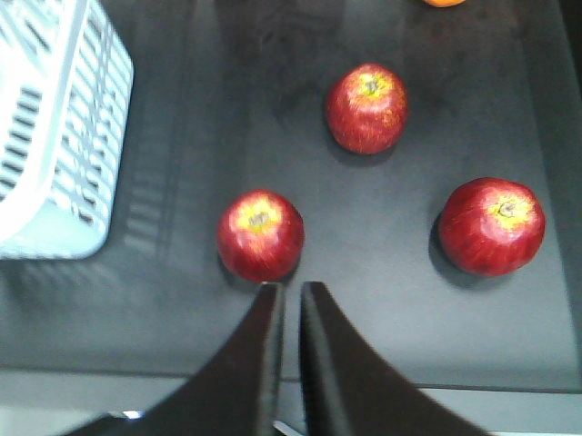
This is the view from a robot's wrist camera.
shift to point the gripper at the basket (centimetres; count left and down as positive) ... (16, -5)
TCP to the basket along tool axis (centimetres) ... 25
